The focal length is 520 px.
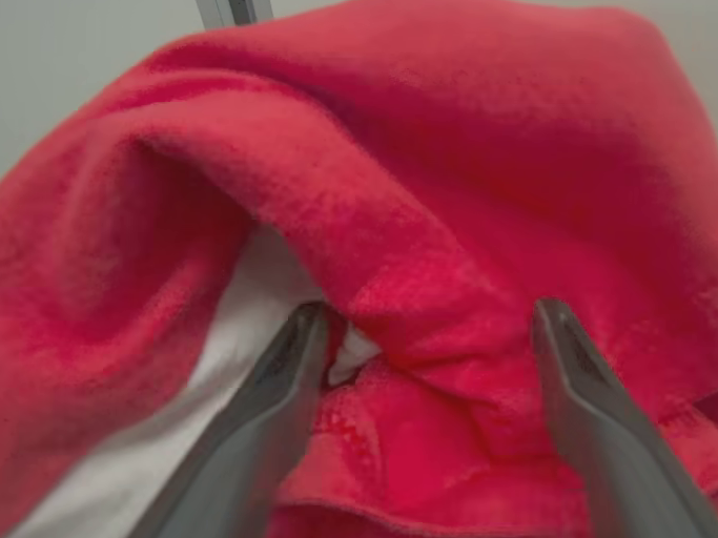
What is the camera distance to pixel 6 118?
492 mm

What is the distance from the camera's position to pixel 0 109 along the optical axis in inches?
19.10

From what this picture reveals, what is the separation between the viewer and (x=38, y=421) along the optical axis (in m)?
0.092

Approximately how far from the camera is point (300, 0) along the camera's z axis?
0.550 meters

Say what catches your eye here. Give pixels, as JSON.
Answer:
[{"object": "clothing", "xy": [433, 143]}]

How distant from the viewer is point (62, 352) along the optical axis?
0.312ft

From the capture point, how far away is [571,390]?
0.266ft

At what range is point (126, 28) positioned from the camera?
0.492 m

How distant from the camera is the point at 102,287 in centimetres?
9.3
